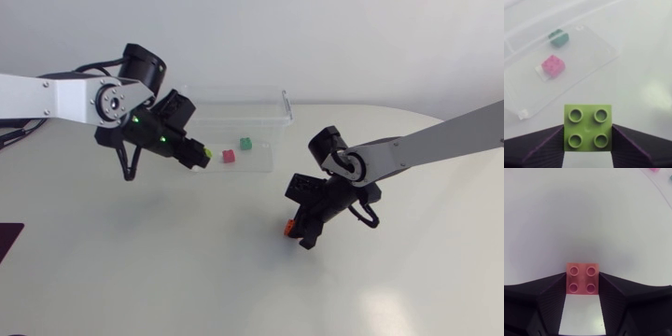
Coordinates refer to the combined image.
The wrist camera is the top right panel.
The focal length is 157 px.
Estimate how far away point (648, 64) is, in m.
0.306
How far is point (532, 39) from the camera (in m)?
0.116
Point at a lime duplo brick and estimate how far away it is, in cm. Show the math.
Location: (588, 127)
Edge pixels: (588, 104), (588, 151)
Span in the image = 151 - 104 = 47 px
True span ≈ 3.3 cm
Distance from the camera = focal length * true span / span in the image = 157 * 3.3 / 47 = 11.0 cm
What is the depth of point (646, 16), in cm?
39.0
